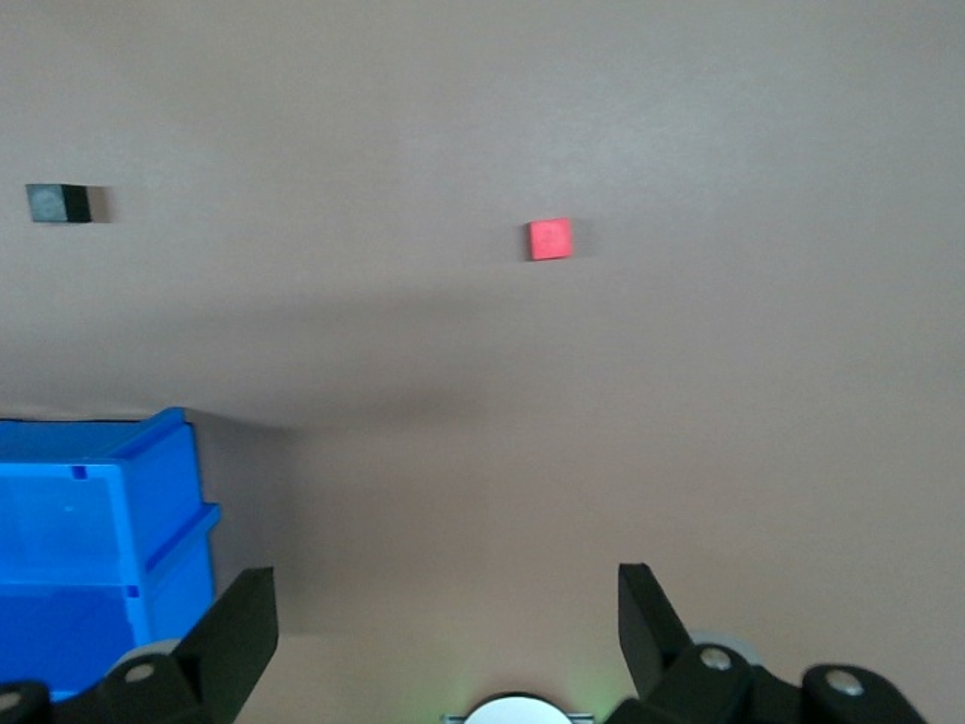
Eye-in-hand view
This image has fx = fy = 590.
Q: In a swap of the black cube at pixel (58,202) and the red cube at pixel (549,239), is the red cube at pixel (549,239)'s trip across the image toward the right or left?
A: Left
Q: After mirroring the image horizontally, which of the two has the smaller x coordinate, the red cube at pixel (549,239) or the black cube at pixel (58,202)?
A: The red cube
